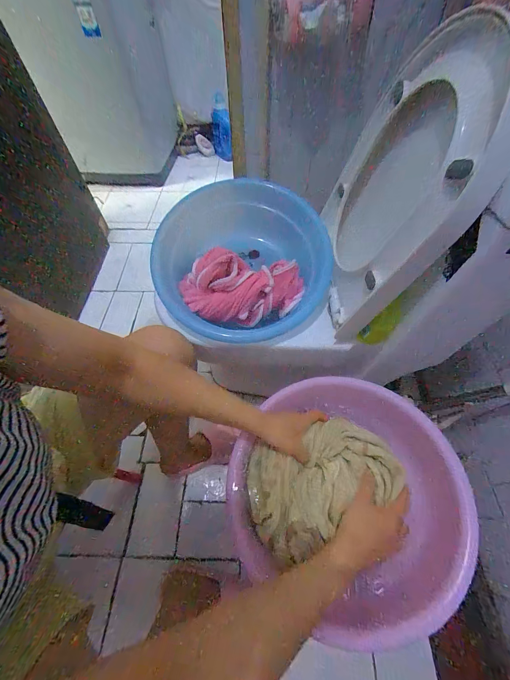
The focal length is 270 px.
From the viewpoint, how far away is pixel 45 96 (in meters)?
0.489

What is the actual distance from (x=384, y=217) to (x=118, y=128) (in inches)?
21.55

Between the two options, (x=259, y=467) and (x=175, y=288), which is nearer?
(x=259, y=467)

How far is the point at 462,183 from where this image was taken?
1.515 ft

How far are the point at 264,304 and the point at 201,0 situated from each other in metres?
0.416

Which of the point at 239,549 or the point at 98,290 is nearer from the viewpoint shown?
the point at 98,290

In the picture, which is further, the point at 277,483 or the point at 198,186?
the point at 198,186

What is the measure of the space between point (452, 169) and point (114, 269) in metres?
0.629

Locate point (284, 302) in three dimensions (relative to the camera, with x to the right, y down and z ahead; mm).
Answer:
(62, -80, 583)

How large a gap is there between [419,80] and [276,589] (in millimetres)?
960

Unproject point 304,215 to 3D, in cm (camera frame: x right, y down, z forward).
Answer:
(10.8, -27.2, 59.3)

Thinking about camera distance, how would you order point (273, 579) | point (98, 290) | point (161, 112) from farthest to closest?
1. point (273, 579)
2. point (98, 290)
3. point (161, 112)

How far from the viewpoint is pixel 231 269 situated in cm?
56.5

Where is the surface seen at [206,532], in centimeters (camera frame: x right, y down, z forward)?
(-12.3, 49.3, 69.7)

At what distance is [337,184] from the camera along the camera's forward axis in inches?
21.35

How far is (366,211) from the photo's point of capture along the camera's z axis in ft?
1.886

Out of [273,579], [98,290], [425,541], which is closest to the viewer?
[425,541]

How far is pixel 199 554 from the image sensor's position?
0.672 m

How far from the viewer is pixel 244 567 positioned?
2.139ft

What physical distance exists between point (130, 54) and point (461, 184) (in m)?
0.554

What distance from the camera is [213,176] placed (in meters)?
0.555

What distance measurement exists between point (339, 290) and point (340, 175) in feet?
0.705

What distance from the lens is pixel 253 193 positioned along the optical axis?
58.8 cm
